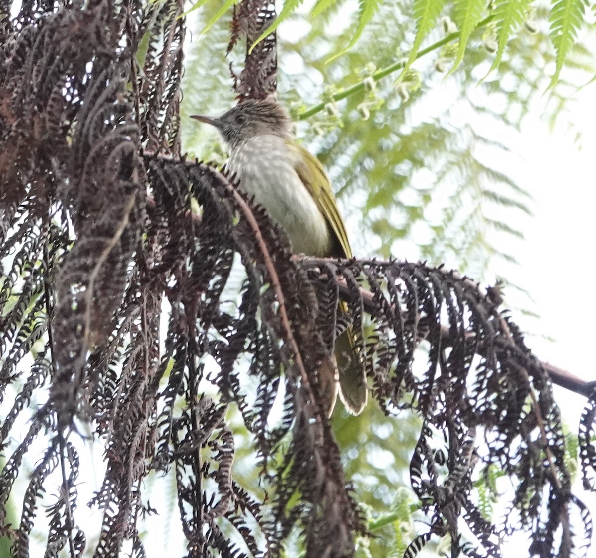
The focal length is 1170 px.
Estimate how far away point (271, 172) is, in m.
0.67
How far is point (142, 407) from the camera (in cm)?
41.2
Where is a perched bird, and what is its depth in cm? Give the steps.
Location: (294, 211)
Edges: (251, 99), (365, 402)
Size in the image = sqrt((365 - 251)^2 + (402 - 99)^2) = 324 px
Real size: about 18.5 cm
Depth = focal length * real size / size in the image = 1170 * 18.5 / 324 = 66.8 cm
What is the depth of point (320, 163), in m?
0.68
